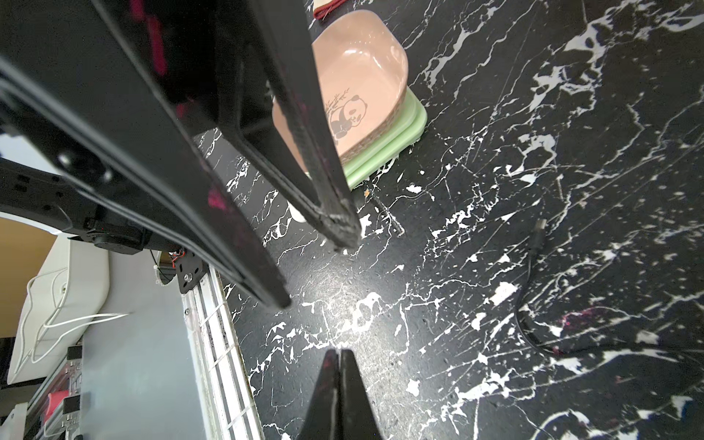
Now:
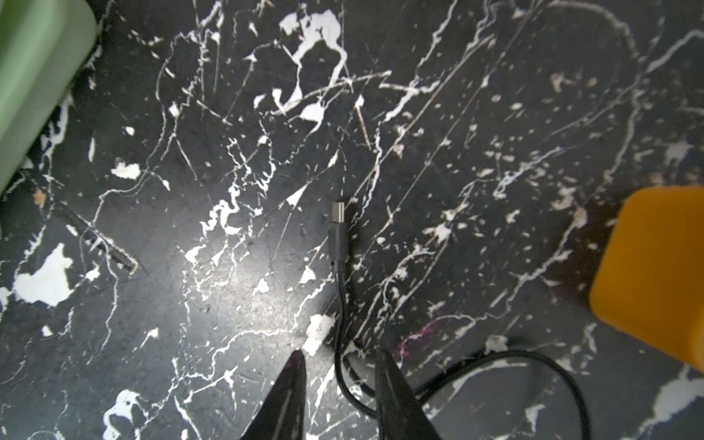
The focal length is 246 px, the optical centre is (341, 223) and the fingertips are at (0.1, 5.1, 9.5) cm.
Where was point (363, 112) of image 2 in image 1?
[561, 182]
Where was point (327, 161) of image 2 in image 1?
[532, 202]
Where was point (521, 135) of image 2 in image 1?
[682, 210]
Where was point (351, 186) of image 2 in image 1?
[545, 217]
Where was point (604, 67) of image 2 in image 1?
out of view
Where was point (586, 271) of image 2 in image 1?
out of view
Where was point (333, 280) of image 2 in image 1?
[522, 265]
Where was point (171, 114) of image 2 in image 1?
[445, 168]
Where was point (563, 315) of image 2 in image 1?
out of view
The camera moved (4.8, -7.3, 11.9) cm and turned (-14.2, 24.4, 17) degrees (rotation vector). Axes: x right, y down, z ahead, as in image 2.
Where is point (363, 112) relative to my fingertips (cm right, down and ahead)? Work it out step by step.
Match in image 1: (561, 182)
Lens distortion: small
Without the rotation = (561, 182) rotated by (14.2, -24.4, -17) degrees = (405, 91)
Shift in x = 405 - 363 = 42 px
Pixels from centre = 405 - 341 = 64 px
Depth = (focal length · move right - pixels from centre · move ahead) / shift = (246 · 4.8 - 64 · 11.9) / 42 = (1180.8 - 761.6) / 42 = 419.2 / 42 = 10.0 cm
Right of the camera ≈ 0.9 cm
Down from the camera ≈ -4.2 cm
Offset = (right, down, depth) - fingertips = (0.9, -4.2, 10.0) - (0.1, 5.1, 9.5) = (0.8, -9.3, 0.5) cm
Between the fingers? no
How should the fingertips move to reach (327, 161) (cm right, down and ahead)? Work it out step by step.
Match in image 1: (532, 202)
Lens distortion: small
Without the rotation = (532, 202) rotated by (14.2, -24.4, -17) degrees = (388, 113)
Shift in x = 388 - 327 = 61 px
Pixels from centre = 388 - 341 = 47 px
Depth = (focal length · move right - pixels from centre · move ahead) / shift = (246 · 4.8 - 47 · 11.9) / 61 = (1180.8 - 559.3) / 61 = 621.5 / 61 = 10.2 cm
Right of the camera ≈ -0.6 cm
Down from the camera ≈ -2.4 cm
Offset = (right, down, depth) - fingertips = (-0.6, -2.4, 10.2) - (0.1, 5.1, 9.5) = (-0.7, -7.5, 0.7) cm
Between the fingers? no
